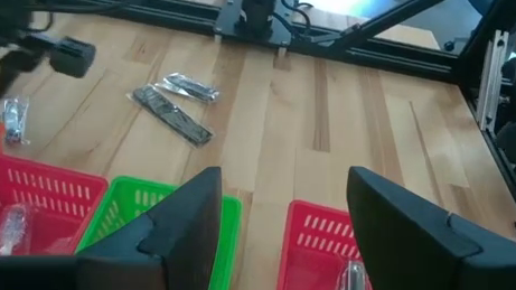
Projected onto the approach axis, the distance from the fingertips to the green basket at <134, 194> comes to 0.180 m.
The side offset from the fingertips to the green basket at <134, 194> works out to 0.119 m left.
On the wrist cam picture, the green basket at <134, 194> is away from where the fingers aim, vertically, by 0.115 m down.
